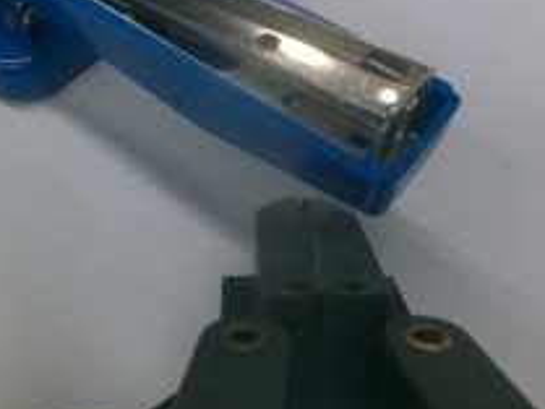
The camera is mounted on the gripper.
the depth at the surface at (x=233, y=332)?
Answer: In this image, the depth of the surface at (x=233, y=332) is roughly 7.0 cm.
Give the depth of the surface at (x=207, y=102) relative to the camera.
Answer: The distance between the lens and the surface at (x=207, y=102) is 10.2 cm.
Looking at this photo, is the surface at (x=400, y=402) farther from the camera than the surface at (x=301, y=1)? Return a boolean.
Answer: False
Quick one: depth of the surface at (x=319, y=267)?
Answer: As far as I can tell, the surface at (x=319, y=267) is 8.1 cm from the camera.
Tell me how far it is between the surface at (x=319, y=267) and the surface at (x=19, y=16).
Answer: Measured point to point, the surface at (x=319, y=267) and the surface at (x=19, y=16) are 9.2 cm apart.
